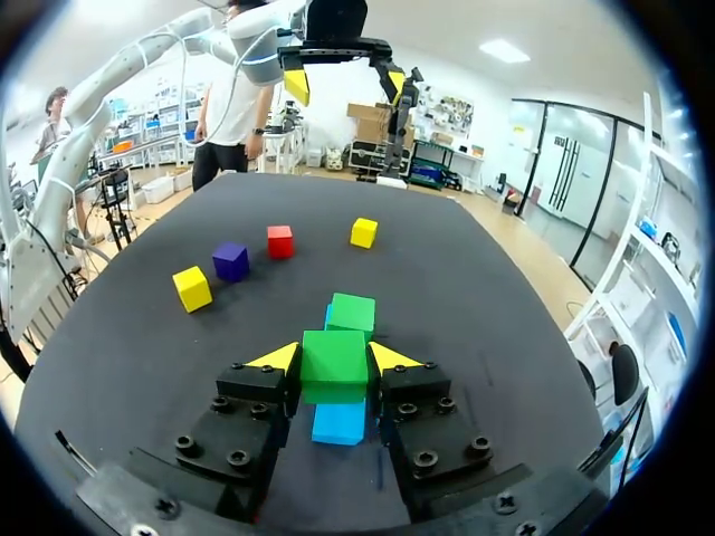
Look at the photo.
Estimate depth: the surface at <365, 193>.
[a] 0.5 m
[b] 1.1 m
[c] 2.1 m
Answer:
[a]
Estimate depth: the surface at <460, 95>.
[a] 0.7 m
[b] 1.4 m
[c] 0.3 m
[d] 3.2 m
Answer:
[d]
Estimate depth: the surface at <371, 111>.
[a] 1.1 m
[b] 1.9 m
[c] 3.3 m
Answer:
[c]
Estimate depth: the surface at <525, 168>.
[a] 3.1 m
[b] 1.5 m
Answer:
[a]
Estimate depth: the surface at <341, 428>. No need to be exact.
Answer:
0.1 m
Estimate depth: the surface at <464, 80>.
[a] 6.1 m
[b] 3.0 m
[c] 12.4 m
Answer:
[b]
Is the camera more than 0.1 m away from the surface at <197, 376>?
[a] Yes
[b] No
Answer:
[a]
